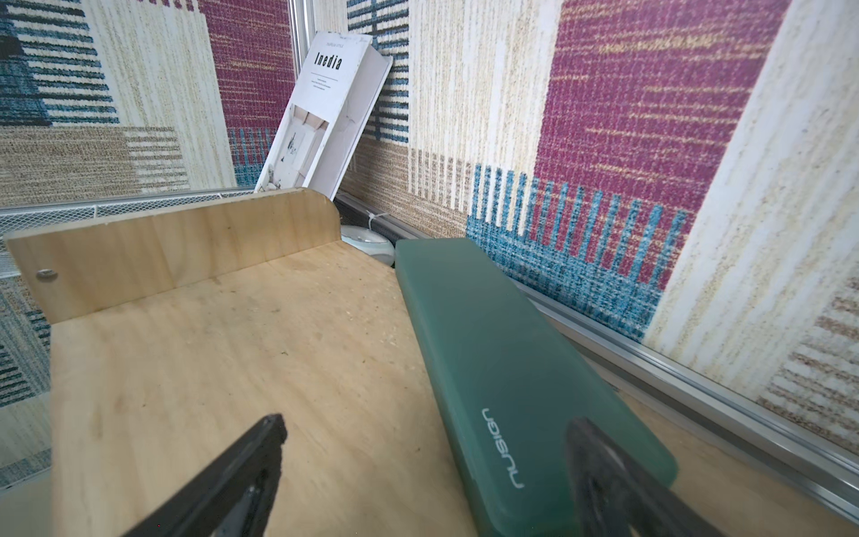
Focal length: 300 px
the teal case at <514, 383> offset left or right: Right by 3.8 cm
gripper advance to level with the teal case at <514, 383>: 3.4 cm
